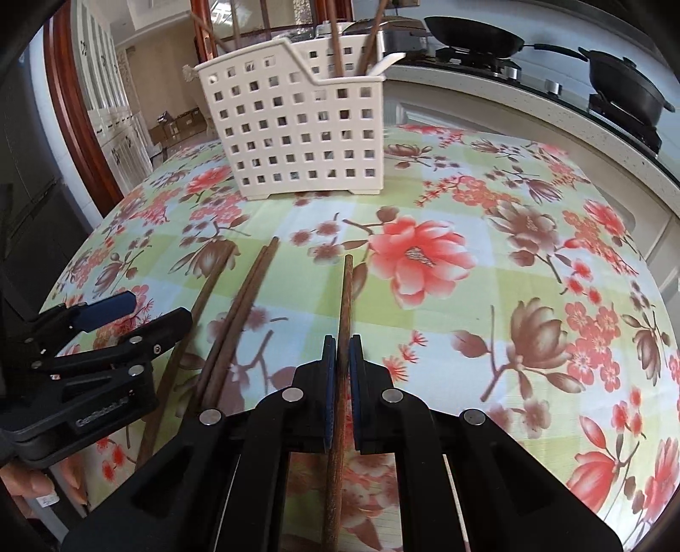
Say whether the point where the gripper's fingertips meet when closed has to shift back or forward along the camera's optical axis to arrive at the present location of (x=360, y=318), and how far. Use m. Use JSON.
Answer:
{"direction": "forward", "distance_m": 0.021}

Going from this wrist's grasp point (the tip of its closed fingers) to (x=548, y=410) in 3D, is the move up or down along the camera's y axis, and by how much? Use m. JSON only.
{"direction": "down", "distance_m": 0.035}

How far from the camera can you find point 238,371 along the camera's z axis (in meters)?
0.135

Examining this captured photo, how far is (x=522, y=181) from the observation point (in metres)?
0.240

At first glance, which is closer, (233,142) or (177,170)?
(233,142)

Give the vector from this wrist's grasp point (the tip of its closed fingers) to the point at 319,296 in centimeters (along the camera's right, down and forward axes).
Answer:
(-1.5, -2.7, 3.5)

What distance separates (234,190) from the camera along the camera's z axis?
27.2cm

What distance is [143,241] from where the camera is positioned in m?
0.236

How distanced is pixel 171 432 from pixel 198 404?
0.028 m

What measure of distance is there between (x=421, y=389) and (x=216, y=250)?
188mm

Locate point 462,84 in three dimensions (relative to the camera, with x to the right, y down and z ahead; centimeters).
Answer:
(23.8, -38.8, 37.0)

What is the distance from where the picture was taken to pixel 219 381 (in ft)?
0.424

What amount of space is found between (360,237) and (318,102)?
0.112m

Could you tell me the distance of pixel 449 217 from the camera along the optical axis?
20.3cm

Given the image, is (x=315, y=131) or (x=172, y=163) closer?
(x=315, y=131)

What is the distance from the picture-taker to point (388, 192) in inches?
9.15

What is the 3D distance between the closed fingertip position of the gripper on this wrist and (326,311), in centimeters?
3.4

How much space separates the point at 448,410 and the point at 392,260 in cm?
10.3

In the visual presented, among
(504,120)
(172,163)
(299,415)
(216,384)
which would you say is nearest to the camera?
(299,415)

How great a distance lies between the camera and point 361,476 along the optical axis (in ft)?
0.312

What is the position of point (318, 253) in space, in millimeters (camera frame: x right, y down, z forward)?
(-17, -20, 188)

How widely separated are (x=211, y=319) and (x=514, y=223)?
25.5cm

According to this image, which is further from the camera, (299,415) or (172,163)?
(172,163)

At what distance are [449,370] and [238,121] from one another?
0.783 ft

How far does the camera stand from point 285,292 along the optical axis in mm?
168

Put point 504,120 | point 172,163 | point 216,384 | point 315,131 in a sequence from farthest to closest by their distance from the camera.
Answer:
point 172,163 → point 504,120 → point 315,131 → point 216,384

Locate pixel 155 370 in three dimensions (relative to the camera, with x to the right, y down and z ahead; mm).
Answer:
(-125, 60, 136)
